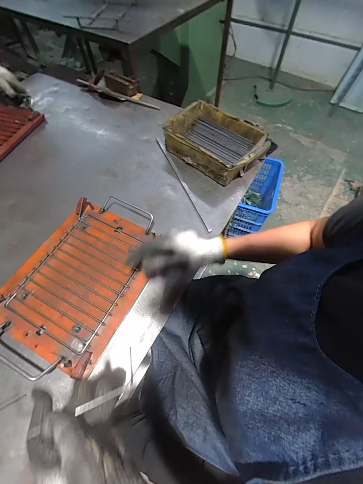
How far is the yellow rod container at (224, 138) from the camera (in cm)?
61.1
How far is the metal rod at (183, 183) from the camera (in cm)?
58.6
